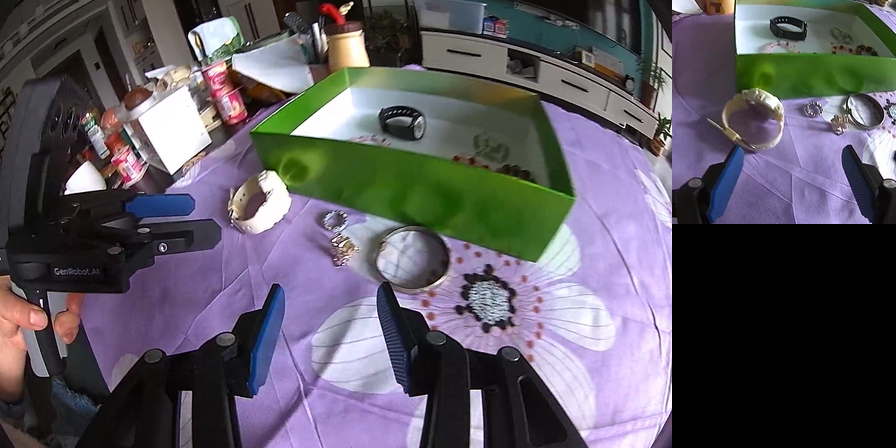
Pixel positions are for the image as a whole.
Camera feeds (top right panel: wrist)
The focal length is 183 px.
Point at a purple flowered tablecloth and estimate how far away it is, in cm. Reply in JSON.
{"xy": [688, 78], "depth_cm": 21.7}
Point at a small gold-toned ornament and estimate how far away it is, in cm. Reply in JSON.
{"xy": [840, 123], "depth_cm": 21.2}
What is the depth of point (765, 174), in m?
0.168
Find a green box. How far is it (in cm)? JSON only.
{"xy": [822, 74], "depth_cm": 20.5}
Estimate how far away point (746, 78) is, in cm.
18.2
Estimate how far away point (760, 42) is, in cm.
29.5
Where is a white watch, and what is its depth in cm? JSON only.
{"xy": [753, 120], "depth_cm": 20.1}
